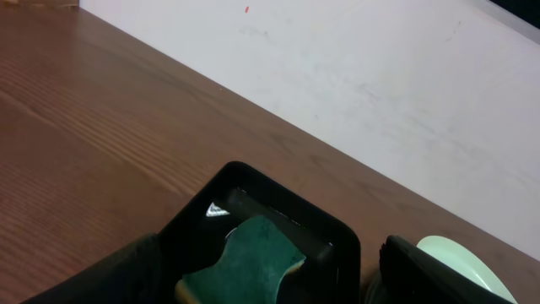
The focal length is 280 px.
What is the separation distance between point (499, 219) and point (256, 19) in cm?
68.9

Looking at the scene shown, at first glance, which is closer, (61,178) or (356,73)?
(61,178)

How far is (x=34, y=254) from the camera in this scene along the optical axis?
0.678ft

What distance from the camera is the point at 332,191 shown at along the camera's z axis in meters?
0.47

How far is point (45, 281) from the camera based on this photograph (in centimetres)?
19.7

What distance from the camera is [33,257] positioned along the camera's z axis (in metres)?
0.20

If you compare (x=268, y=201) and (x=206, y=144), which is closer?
(x=268, y=201)

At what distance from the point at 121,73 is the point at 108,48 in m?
0.09

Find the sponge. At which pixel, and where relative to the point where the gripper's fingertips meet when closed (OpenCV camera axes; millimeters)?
[245,266], offset (-23, 68, 150)

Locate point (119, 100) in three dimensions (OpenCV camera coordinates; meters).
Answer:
(-0.226, -0.076, 0.403)

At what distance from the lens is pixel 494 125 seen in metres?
0.54

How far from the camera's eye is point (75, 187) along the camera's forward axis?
0.26m

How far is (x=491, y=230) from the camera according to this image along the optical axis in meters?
0.63

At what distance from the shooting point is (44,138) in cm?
29.2

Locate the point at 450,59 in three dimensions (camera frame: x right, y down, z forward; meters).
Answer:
(0.331, -0.173, 0.505)

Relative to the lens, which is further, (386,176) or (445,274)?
(386,176)

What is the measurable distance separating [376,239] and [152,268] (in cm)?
39.8

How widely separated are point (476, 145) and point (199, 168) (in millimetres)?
554
